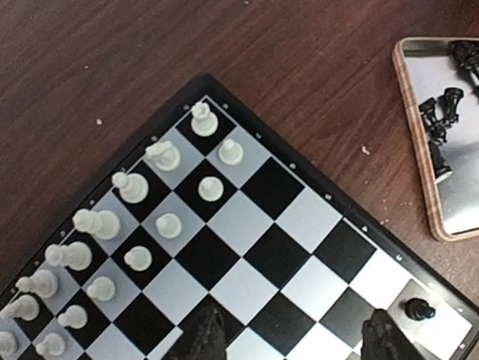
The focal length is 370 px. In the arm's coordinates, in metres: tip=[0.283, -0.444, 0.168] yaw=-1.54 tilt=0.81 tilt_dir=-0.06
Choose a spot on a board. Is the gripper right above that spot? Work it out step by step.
Board: at (295, 264)
Where the gripper would land: (273, 297)
Gap right in the image ≈ 0.015 m
Gap up in the image ≈ 0.022 m
Image right, in the arm's axes = (cos(yaw), sin(yaw)) = (cos(-1.54), sin(-1.54)) = (0.031, -1.000)
Image up, in the arm's axes = (-sin(yaw), cos(yaw)) = (1.000, 0.031)
Move = gap right · image right + gap up · image up = 0.015 · (0.031, -1.000) + 0.022 · (1.000, 0.031) = (0.022, -0.014) m
Target = tip + move = (0.283, -0.444) + (0.022, -0.014) = (0.305, -0.458) m
Length of the move = √(0.022² + (-0.014)²) = 0.026 m
Lined up (within 0.02 m)? 0.026 ≥ 0.02, so no
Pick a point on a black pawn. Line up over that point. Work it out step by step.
Black pawn: at (418, 310)
Where the gripper would land: (273, 297)
Gap right in the image ≈ 0.096 m
Gap up in the image ≈ -0.013 m
Image right, in the arm's axes = (cos(yaw), sin(yaw)) = (cos(-1.54), sin(-1.54)) = (0.031, -1.000)
Image up, in the arm's axes = (-sin(yaw), cos(yaw)) = (1.000, 0.031)
Move = gap right · image right + gap up · image up = 0.096 · (0.031, -1.000) + (-0.013) · (1.000, 0.031) = (-0.010, -0.096) m
Target = tip + move = (0.283, -0.444) + (-0.010, -0.096) = (0.273, -0.540) m
Length of the move = √((-0.010)² + (-0.096)²) = 0.097 m
Lined up before the move (within 0.02 m)? 0.097 ≥ 0.02, so no
